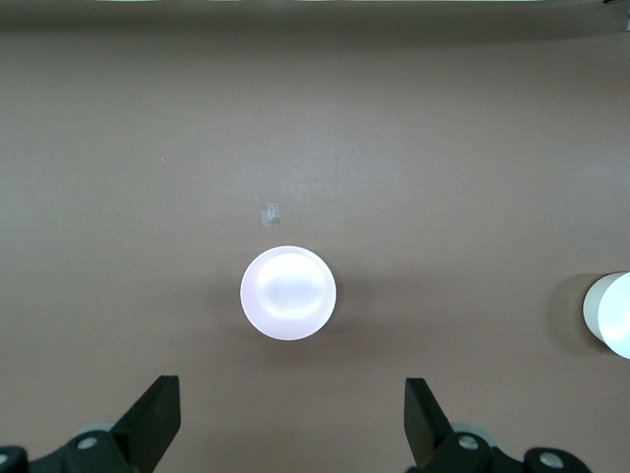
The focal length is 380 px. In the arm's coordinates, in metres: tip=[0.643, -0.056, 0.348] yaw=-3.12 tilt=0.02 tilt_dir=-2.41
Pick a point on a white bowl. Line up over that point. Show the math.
White bowl: at (287, 286)
Spot straight below the gripper: (307, 267)
Offset right in the picture ≈ -0.028 m
Offset up in the picture ≈ -0.026 m
Picture right, in the arm's axes = (cos(yaw), sin(yaw)) = (cos(-3.12), sin(-3.12)) = (-1.000, -0.022)
Picture up, in the arm's axes = (-sin(yaw), cos(yaw)) = (0.022, -1.000)
Move = offset right × picture right + offset up × picture up = -0.028 × (-1.000, -0.022) + (-0.026) × (0.022, -1.000) = (0.027, 0.027) m
Target = tip + move = (0.643, -0.056) + (0.027, 0.027) = (0.670, -0.029) m
Distance to move = √(0.027² + 0.027²) = 0.038 m
Lined up before moving (within 0.02 m)? 0.038 ≥ 0.02, so no
